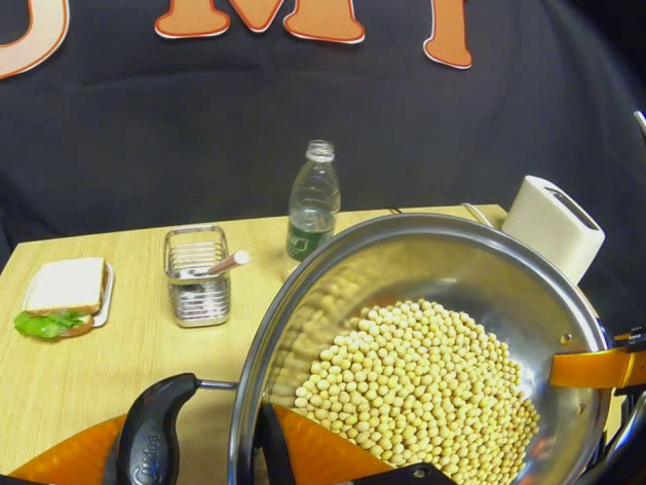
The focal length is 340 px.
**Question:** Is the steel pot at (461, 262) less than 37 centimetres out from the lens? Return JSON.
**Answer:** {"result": true}

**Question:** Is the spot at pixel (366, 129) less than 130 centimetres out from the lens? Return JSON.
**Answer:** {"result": true}

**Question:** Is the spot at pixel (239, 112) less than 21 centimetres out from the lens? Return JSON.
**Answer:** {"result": false}

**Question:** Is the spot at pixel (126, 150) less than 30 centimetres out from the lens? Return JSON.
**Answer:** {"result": false}

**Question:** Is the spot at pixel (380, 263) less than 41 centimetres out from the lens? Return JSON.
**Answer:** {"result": true}

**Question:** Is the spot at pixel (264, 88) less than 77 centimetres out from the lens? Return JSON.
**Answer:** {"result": true}

